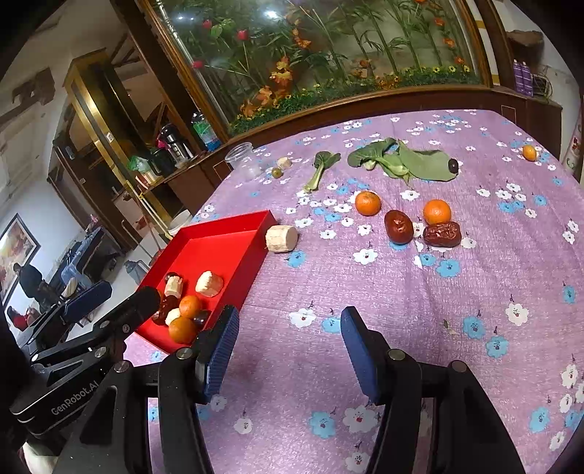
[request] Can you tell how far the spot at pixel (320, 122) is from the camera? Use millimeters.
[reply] Estimated at 1152 mm.
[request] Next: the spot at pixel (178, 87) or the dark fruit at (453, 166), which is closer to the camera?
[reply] Looks like the dark fruit at (453, 166).
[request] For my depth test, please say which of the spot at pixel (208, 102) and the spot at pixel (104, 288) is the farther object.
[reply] Looks like the spot at pixel (208, 102).
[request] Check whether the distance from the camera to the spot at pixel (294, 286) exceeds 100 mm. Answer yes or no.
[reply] yes
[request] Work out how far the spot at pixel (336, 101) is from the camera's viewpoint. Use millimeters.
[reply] That's 1049 mm.
